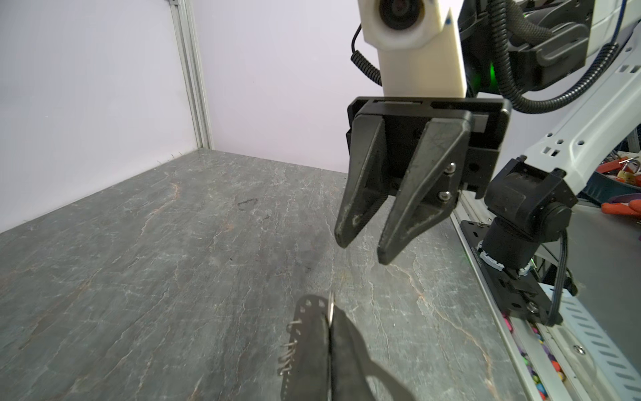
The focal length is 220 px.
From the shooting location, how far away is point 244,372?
0.212m

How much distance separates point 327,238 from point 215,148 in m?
0.571

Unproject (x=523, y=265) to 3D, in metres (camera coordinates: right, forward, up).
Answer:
(0.291, 0.330, -0.093)

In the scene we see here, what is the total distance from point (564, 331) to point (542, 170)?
186 millimetres

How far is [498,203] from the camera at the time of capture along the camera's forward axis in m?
0.314

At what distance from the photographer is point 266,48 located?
59.4 cm

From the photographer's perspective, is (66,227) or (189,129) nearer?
(66,227)

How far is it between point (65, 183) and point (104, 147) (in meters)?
0.097

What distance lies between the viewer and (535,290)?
30.8cm

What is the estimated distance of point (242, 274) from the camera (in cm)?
30.7

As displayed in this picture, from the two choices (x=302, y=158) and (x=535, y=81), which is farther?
(x=302, y=158)

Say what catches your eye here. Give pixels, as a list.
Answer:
- keyring (331, 311)

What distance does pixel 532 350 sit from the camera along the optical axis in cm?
25.4

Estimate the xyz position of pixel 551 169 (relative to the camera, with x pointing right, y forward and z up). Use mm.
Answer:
(281, 279, 33)

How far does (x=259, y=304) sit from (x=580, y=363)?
0.361 m

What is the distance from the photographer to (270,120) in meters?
0.669

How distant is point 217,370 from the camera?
21.2 centimetres

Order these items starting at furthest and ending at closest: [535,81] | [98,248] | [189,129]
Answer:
[189,129] → [98,248] → [535,81]
